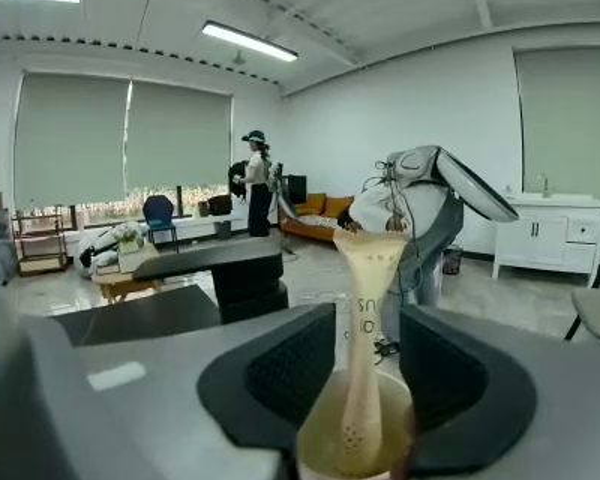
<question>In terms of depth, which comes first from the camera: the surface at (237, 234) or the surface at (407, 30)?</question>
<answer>the surface at (407, 30)</answer>
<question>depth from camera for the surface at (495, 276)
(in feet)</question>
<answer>5.3 feet</answer>
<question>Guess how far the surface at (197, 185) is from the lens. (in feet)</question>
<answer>12.7 feet</answer>
